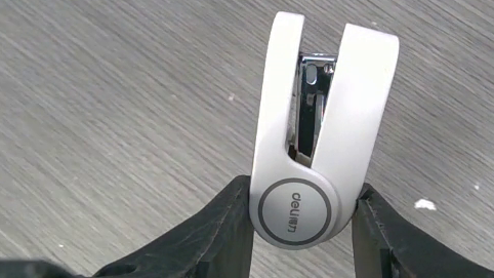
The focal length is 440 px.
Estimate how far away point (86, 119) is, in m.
0.252
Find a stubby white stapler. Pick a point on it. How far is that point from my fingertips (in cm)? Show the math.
Where the fingertips would meet: pixel (302, 192), depth ~ 14.9 cm
Stubby white stapler: pixel (311, 161), depth ~ 12.6 cm
Ahead = object depth - fingertip depth = 12.6 - 14.9 = -2.3 cm
Right of the fingertips ~ 0.3 cm
Down from the fingertips ~ -1.1 cm
Distance = sqrt(ahead**2 + right**2 + down**2) = sqrt((-2.3)**2 + 0.3**2 + (-1.1)**2) = 2.6 cm
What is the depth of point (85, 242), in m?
0.250
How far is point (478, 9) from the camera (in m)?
0.226
